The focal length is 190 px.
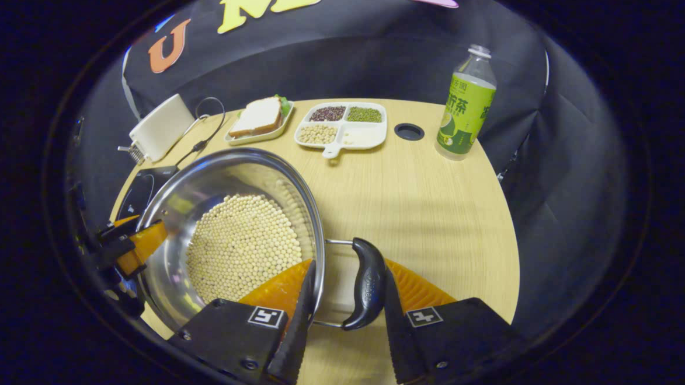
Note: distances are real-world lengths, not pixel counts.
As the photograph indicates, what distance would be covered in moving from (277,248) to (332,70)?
550mm

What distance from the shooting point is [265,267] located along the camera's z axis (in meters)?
0.188

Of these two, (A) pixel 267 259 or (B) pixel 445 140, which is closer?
(A) pixel 267 259

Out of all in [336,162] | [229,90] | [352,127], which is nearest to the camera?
[336,162]

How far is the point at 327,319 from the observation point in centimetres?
15.1

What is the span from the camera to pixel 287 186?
18.6cm

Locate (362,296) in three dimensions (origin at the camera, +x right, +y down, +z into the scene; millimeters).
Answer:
(13, 74, 102)

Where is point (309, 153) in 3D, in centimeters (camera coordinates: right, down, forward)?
(-5.6, -7.5, 30.7)

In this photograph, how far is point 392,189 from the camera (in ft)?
0.794

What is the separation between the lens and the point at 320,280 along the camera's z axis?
0.112 metres

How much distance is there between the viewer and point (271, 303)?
0.079 m

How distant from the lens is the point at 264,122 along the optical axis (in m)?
0.331

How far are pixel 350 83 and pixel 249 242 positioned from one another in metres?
0.544

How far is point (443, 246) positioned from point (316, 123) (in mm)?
313

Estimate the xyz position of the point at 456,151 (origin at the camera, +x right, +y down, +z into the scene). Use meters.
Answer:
(0.175, -0.071, 0.246)

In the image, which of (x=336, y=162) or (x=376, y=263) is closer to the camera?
(x=376, y=263)

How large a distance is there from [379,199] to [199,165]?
251mm

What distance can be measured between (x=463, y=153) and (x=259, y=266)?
338mm

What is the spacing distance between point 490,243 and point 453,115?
196 mm

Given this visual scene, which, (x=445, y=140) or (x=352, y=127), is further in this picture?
(x=352, y=127)

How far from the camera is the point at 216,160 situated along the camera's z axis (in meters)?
0.203

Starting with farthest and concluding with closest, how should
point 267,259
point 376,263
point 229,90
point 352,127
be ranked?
point 229,90 → point 352,127 → point 267,259 → point 376,263

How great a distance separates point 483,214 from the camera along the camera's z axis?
0.647 ft
